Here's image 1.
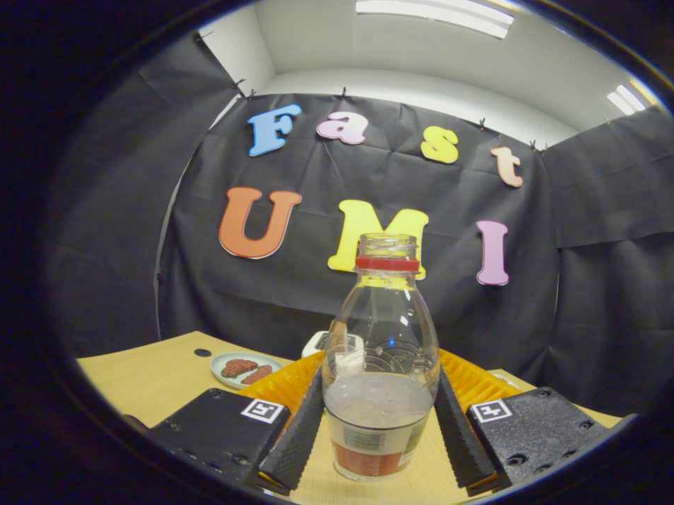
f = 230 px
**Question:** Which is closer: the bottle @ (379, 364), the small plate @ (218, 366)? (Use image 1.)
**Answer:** bottle

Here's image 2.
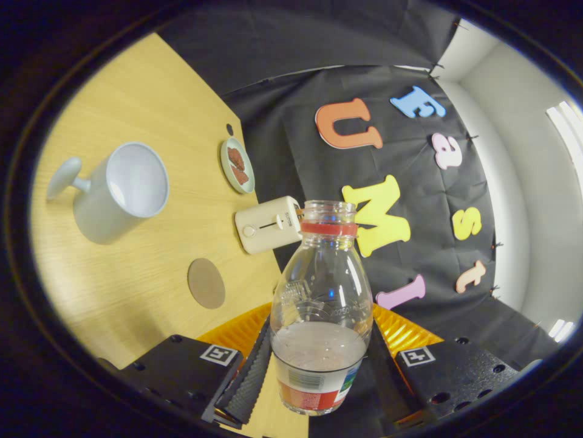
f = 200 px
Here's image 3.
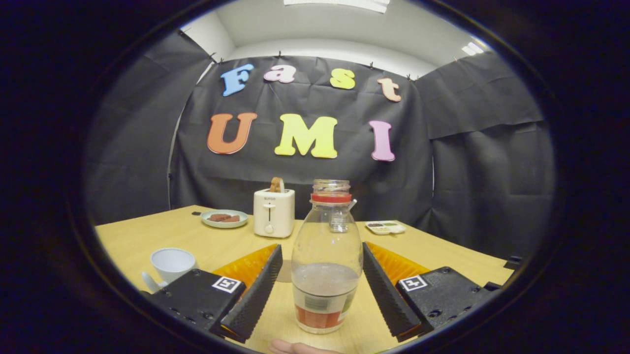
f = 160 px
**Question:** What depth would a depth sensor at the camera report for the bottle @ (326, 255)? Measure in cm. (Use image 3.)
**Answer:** 10.0

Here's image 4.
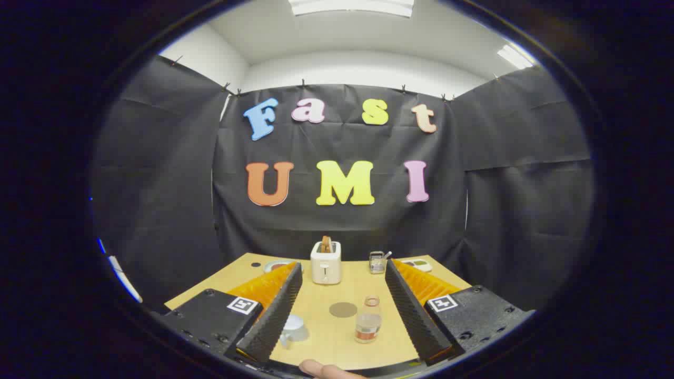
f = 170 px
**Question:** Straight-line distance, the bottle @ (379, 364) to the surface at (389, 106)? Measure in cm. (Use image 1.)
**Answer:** 127.8

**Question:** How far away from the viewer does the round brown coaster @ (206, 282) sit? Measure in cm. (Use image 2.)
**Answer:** 26.8

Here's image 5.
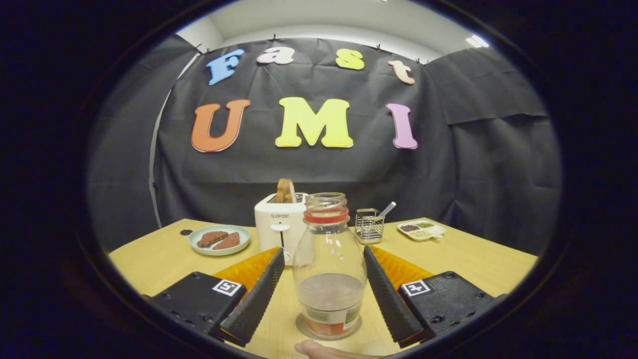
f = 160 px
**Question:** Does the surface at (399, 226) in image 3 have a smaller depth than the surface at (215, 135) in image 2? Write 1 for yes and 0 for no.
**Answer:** 0

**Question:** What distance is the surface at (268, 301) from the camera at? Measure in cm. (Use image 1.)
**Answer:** 73.1

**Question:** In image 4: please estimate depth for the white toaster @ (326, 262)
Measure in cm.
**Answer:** 60.2

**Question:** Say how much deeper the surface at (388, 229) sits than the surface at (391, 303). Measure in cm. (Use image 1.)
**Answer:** 69.6

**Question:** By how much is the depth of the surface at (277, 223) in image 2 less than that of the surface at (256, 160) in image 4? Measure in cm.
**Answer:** 56.5

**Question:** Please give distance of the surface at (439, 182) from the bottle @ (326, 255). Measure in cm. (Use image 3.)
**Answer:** 118.3

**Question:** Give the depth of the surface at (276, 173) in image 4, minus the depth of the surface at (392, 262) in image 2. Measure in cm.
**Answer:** 16.4

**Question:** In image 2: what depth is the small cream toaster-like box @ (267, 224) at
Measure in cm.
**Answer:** 43.5

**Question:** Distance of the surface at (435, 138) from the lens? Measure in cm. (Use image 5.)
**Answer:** 78.8

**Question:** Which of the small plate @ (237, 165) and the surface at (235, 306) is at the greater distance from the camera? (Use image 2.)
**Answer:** small plate @ (237, 165)

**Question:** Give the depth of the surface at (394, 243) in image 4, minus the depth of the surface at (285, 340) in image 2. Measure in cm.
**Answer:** 92.7

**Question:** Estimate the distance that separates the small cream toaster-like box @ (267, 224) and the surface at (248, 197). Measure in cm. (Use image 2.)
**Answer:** 23.5

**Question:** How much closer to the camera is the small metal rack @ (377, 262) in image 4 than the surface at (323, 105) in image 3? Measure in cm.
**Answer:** 17.4

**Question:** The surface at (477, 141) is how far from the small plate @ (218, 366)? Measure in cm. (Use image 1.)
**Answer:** 148.6

